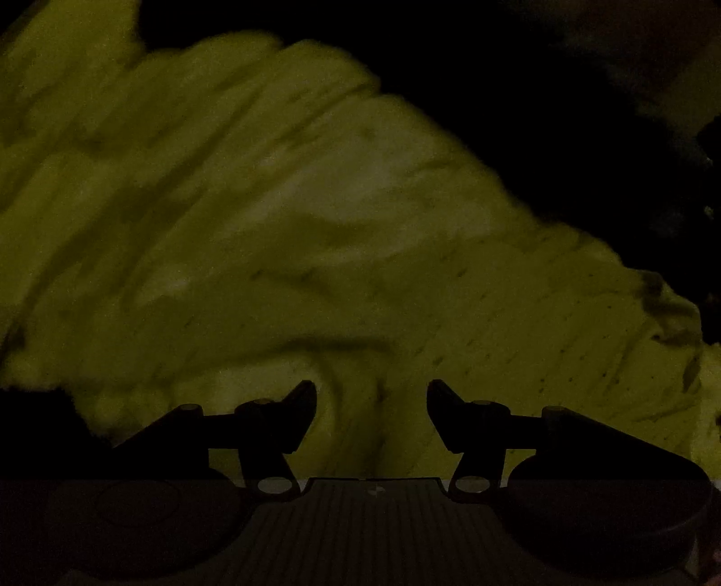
### Give me the range from the camera to the point at [242, 209].
It's 20.2 cm away.

### Give me the range from the camera to the point at [523, 390].
It's 21.7 cm away.

### Give me the range from the camera to the point at [196, 42].
It's 22.3 cm away.

### Give me the range from the camera to the point at [456, 489].
It's 5.8 cm away.

### Give me the range from the camera to the point at [180, 373].
It's 16.1 cm away.

### Give me the range from the camera to the point at [556, 362].
It's 23.2 cm away.

